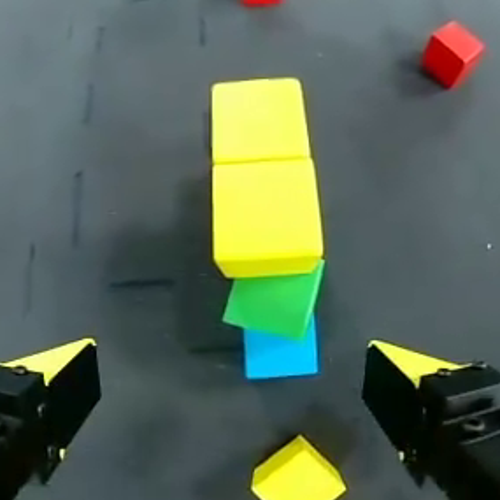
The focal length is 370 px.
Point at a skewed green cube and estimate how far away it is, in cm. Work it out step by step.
Position in the image: (265, 304)
Edge pixels: (234, 283), (314, 301)
Apparent size = √((314 − 234)² + (301 − 283)²) = 82 px
Real size ≈ 2.9 cm
Depth = focal length × real size ÷ apparent size = 370 × 2.9 ÷ 82 = 13.1 cm
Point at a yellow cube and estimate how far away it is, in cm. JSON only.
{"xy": [295, 483], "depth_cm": 12.5}
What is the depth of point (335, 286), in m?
0.182
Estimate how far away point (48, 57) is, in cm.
26.3
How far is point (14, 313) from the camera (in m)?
0.195
